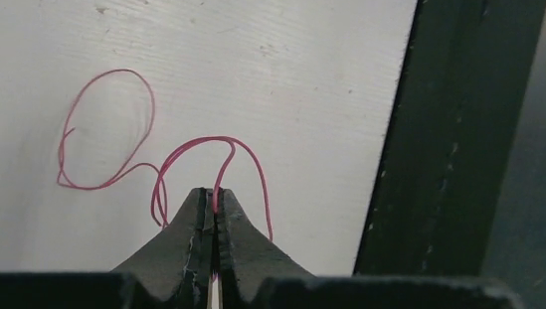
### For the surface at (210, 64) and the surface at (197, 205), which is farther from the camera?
surface at (210, 64)

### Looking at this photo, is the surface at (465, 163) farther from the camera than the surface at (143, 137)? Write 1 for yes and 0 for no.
1

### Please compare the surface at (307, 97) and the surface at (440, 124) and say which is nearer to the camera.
surface at (307, 97)

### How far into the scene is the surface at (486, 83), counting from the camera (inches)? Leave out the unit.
15.9

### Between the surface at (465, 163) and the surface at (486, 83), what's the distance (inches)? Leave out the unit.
2.9

